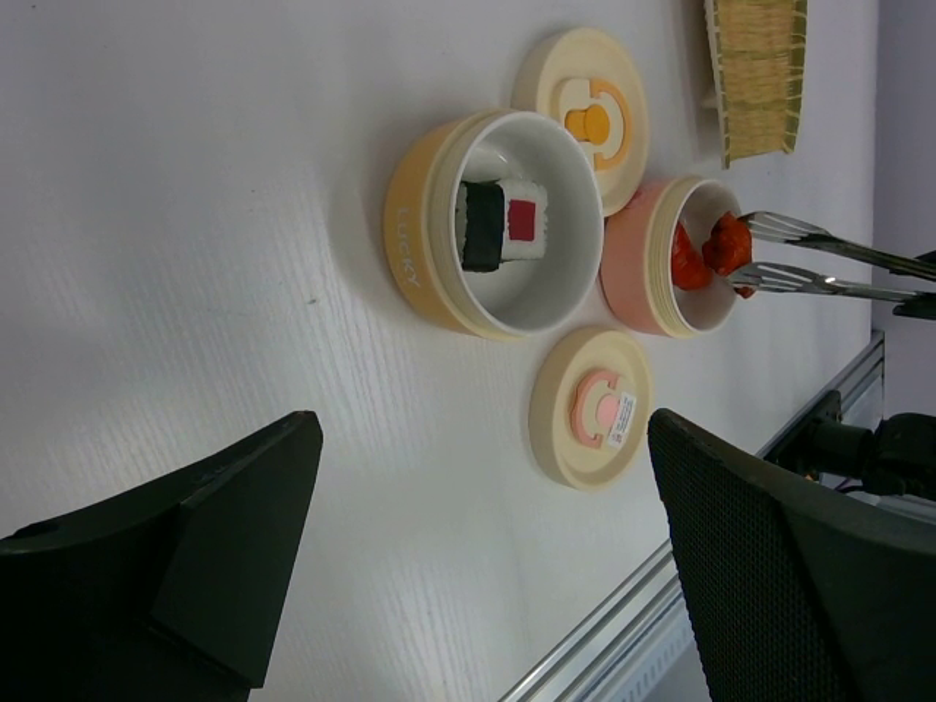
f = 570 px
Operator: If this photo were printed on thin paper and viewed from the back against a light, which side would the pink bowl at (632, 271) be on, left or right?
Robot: Left
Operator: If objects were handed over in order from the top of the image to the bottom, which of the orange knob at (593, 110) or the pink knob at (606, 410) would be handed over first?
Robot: The orange knob
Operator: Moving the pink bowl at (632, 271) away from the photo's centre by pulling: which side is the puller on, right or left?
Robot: Right
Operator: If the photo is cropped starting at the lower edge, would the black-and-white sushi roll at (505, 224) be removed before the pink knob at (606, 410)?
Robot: No
